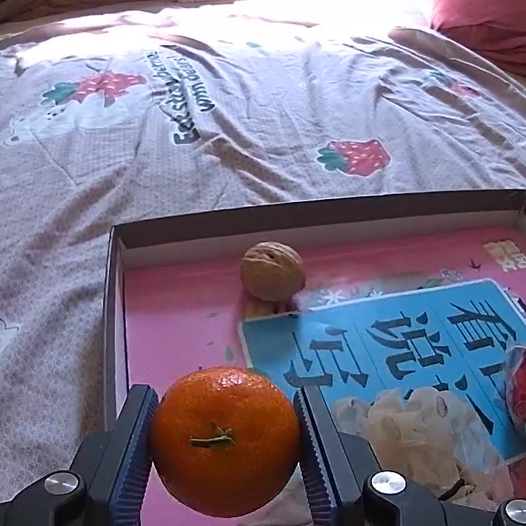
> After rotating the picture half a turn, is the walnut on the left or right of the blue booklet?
right
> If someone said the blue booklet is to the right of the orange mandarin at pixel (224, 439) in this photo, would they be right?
yes
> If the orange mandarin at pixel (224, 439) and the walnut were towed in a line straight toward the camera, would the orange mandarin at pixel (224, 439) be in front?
yes
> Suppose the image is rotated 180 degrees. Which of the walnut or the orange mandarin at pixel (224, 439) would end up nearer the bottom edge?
the walnut
